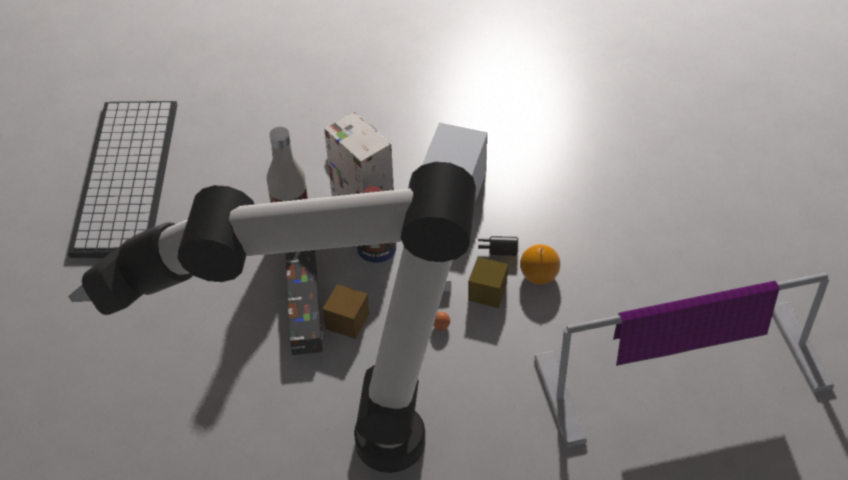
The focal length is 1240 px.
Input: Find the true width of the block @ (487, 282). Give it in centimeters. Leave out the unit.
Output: 6
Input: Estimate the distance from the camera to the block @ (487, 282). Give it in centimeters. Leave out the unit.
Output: 191
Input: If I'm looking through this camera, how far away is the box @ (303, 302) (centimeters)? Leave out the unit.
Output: 191
